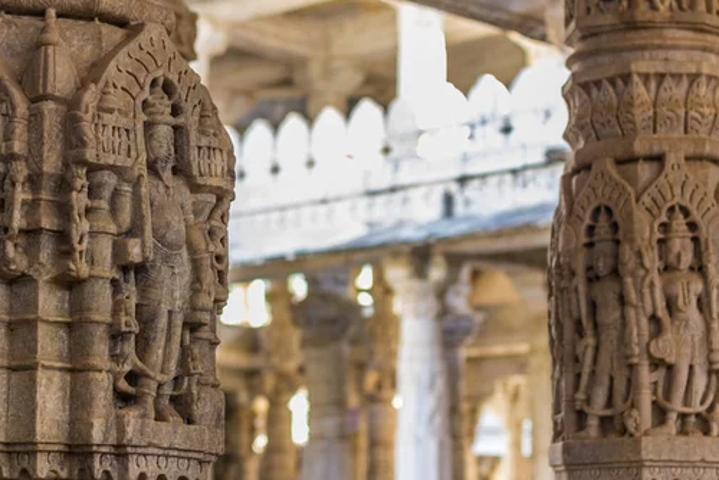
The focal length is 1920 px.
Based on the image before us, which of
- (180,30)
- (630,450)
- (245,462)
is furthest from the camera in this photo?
(245,462)

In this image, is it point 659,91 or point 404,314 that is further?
point 404,314

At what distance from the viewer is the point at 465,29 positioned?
27.2m

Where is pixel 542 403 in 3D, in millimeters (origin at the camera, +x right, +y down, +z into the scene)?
(2462, 2192, 25855)

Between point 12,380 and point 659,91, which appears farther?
point 659,91

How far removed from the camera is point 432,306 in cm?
2195

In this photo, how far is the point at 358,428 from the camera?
2720 centimetres

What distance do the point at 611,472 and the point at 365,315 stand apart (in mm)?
16320

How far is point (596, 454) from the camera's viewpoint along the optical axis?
878 centimetres

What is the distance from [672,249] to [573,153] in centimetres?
81

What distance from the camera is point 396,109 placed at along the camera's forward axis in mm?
22338

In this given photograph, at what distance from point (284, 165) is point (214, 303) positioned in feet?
59.6

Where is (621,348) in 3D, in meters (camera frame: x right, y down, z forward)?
(1.19, 0.49, 8.71)

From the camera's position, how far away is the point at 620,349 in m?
8.72

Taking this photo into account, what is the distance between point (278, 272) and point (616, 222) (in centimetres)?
1516

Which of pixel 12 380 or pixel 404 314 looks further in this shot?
pixel 404 314

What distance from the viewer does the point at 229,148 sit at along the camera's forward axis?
20.2ft

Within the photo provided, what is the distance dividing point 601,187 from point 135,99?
11.7ft

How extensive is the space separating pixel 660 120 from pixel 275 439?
1898cm

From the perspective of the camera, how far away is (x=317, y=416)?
24865mm

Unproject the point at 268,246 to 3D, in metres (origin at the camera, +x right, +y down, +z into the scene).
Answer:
(-1.15, 0.08, 24.21)

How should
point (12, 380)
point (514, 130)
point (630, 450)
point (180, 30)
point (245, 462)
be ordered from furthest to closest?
point (245, 462), point (514, 130), point (180, 30), point (630, 450), point (12, 380)

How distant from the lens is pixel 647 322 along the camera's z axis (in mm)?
8703
